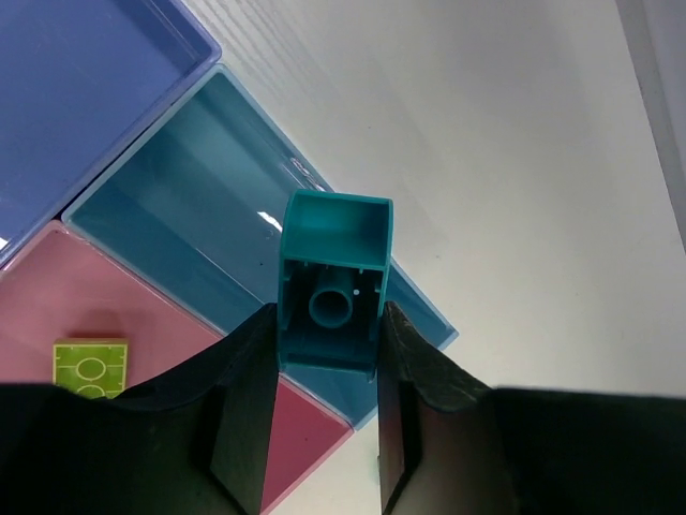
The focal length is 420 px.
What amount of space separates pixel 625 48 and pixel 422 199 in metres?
0.176

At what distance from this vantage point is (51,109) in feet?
0.582

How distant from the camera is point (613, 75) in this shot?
0.937 ft

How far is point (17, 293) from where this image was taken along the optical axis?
0.655ft

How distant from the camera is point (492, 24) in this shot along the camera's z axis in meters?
0.240

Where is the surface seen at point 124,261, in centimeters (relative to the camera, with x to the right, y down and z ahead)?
(-7.5, -0.1, 14.7)

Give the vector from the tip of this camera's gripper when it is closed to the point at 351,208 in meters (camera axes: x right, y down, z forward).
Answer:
(0.009, -0.034, -0.020)

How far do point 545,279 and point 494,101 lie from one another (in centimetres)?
15.5

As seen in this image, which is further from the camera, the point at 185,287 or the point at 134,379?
the point at 134,379

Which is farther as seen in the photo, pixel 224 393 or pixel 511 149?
pixel 511 149

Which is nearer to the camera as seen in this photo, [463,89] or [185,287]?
[185,287]

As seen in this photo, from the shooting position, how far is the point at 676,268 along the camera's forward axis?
401 millimetres

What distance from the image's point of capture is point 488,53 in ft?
0.807

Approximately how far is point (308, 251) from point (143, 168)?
0.395 feet

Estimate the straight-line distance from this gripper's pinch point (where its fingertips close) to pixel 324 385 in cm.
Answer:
7.5

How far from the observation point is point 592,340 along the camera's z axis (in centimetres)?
39.4

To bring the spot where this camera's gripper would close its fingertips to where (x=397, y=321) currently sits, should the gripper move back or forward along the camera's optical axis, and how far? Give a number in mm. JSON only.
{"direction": "back", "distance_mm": 27}

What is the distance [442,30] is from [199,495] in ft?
0.809

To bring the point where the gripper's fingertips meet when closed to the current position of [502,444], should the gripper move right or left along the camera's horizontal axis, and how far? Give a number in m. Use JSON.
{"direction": "right", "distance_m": 0.020}

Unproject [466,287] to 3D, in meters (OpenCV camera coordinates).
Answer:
(0.095, 0.017, 0.310)

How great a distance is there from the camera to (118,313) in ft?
0.724

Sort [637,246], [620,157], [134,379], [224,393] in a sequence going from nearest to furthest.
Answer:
[224,393] < [134,379] < [620,157] < [637,246]

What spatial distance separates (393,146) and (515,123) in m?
0.089

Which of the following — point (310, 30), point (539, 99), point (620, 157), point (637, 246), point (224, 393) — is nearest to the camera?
point (224, 393)

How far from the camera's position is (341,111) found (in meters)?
0.227

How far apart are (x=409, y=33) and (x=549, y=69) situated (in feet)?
0.341

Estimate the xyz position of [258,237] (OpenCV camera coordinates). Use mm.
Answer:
(-44, -15, 233)
